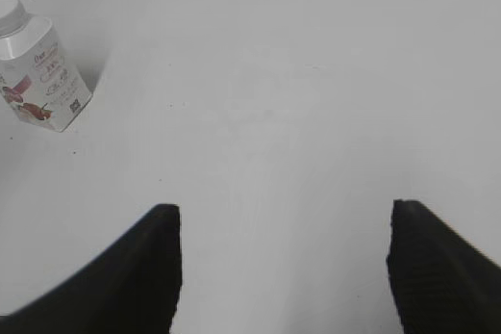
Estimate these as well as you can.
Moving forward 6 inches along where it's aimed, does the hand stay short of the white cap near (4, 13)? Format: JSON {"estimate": true}
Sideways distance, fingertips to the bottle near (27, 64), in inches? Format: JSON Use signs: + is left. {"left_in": 8.0}
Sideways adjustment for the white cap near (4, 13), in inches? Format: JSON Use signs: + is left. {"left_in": 8.3}
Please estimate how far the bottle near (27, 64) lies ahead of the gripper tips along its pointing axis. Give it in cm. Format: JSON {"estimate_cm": 27.6}
